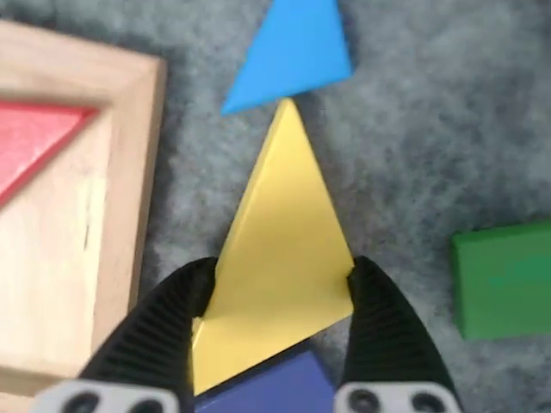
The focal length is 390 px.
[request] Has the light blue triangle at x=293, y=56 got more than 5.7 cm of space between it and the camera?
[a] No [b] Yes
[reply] [b]
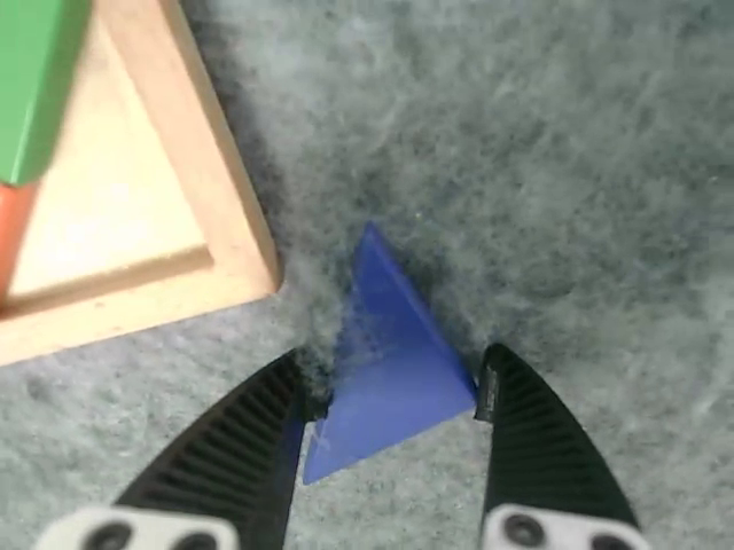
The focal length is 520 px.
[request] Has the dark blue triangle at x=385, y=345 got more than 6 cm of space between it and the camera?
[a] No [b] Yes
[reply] [b]
